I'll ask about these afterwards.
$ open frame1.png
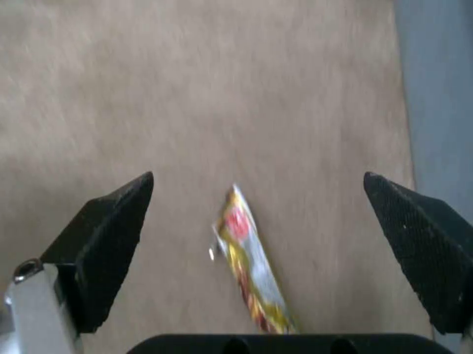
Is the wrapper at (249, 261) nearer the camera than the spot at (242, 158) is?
yes

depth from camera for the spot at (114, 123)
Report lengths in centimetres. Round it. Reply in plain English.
About 42 centimeters from the camera.

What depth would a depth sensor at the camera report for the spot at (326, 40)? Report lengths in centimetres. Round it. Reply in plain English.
It's about 52 centimeters away.

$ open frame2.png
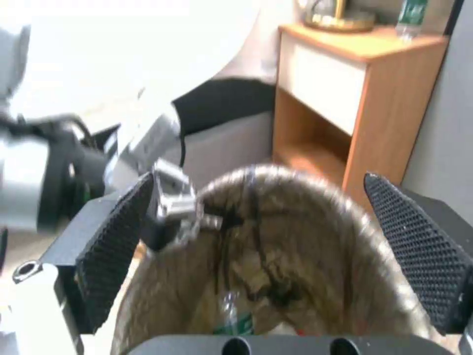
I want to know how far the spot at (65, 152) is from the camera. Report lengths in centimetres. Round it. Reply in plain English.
Approximately 19 centimeters.

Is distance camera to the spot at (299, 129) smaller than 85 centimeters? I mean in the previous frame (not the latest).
yes

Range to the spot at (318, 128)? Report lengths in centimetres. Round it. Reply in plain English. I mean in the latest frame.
It's about 110 centimeters away.

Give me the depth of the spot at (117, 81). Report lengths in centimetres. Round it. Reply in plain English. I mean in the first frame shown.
I'd say 46 centimeters.

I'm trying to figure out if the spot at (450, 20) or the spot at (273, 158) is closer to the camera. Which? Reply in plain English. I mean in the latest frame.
The spot at (450, 20) is the nearer one.

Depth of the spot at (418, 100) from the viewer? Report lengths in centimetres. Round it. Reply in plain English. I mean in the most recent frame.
The depth is 67 centimeters.

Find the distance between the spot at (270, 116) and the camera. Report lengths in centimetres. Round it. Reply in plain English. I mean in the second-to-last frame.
I'd estimate 42 centimeters.

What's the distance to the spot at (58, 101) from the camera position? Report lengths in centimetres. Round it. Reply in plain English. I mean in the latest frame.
Roughly 60 centimeters.

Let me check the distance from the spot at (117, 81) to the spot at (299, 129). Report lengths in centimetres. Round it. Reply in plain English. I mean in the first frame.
Around 35 centimeters.

